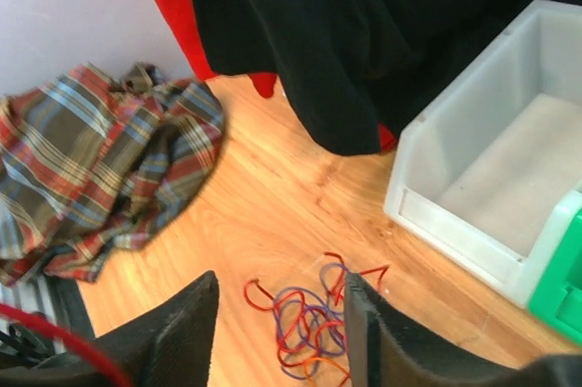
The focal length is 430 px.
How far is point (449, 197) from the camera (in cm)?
34.1
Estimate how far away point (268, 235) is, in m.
0.408
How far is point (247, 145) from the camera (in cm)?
49.4
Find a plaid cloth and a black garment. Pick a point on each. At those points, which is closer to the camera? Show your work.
Plaid cloth: at (105, 143), depth ≈ 45.3 cm
Black garment: at (366, 50), depth ≈ 25.1 cm
Depths: 25.1 < 45.3
Answer: black garment
